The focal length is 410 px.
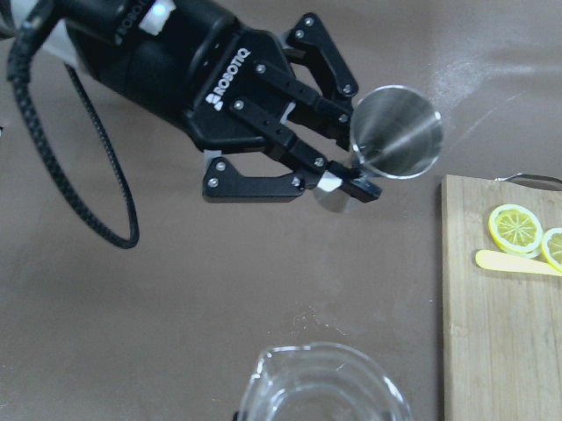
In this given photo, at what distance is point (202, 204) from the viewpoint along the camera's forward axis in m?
0.493

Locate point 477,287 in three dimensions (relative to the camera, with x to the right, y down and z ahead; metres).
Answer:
(0.210, 0.084, 0.438)

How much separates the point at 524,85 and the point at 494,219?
0.799 feet

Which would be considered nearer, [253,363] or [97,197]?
[253,363]

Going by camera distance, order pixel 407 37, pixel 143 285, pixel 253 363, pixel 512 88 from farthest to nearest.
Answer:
pixel 407 37 > pixel 512 88 > pixel 143 285 > pixel 253 363

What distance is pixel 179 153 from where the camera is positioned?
522mm

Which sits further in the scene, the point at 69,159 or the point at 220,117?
the point at 69,159

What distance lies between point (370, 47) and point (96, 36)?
0.482 metres

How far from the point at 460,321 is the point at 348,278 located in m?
0.123

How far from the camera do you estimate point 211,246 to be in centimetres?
47.1

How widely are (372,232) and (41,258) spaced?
0.383 metres

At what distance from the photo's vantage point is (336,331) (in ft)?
1.425

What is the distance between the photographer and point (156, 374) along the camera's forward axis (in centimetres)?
41.4

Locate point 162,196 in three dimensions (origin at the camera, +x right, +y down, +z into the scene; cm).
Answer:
(-14.6, -1.5, 49.7)

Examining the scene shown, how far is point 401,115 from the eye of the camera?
0.702 ft

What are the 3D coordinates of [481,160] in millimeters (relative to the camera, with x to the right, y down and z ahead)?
(257, -64, 523)

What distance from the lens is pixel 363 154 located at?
0.249 meters

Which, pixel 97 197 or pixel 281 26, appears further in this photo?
pixel 281 26

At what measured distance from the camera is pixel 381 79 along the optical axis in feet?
1.893

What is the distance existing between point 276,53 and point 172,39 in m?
0.062

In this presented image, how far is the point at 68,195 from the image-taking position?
0.207 meters

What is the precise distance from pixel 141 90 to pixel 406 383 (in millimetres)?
369

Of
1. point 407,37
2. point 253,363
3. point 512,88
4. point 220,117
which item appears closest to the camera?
point 220,117
